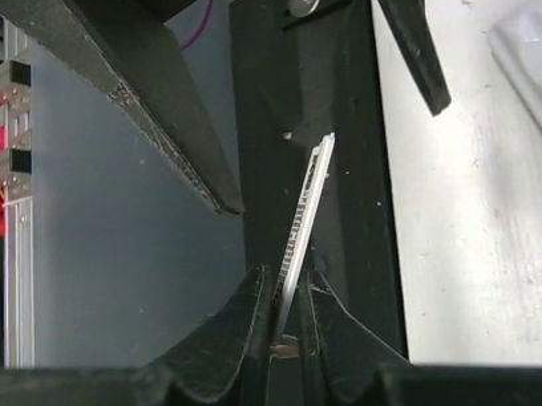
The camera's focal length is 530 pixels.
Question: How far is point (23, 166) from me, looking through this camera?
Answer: 69.7 centimetres

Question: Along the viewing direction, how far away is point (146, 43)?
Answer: 15.8 centimetres

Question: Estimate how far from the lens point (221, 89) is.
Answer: 46.8 centimetres

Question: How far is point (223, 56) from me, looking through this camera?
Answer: 46.9 centimetres

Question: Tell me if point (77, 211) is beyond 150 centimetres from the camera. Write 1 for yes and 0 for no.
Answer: 0

